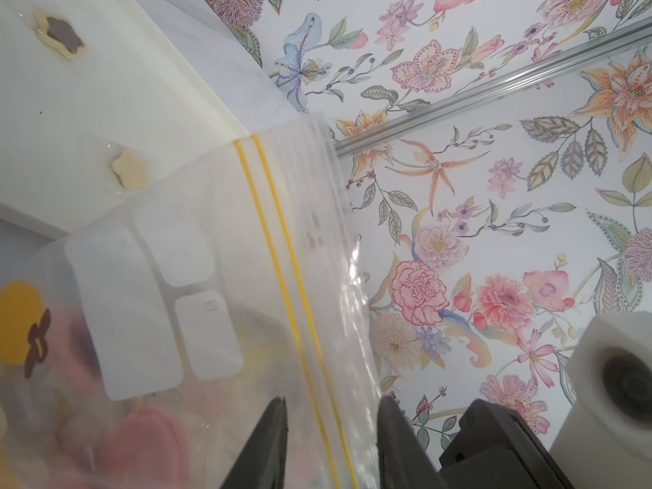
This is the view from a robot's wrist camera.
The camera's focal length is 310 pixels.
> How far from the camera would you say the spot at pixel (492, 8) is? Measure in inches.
22.4
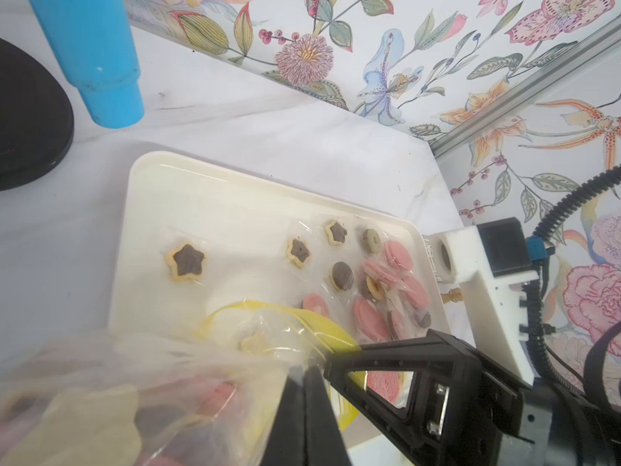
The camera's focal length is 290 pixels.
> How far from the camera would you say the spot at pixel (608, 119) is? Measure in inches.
20.8
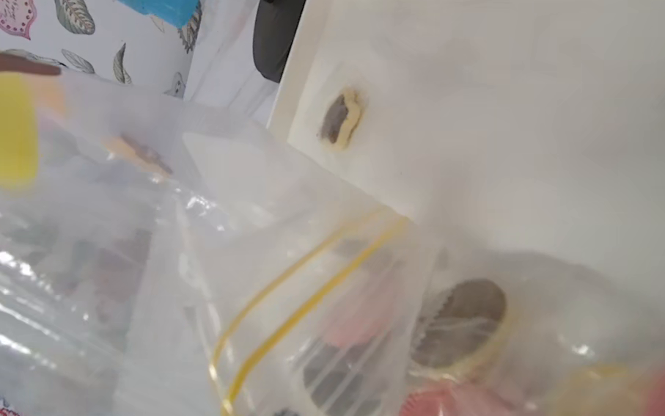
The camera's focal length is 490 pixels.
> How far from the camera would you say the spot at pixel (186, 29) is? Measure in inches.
28.1
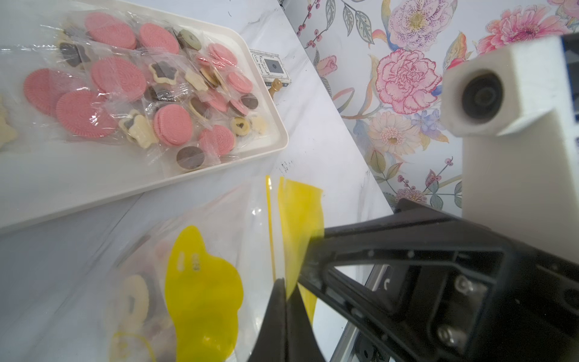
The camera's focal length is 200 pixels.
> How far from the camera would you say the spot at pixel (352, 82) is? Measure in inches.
23.2
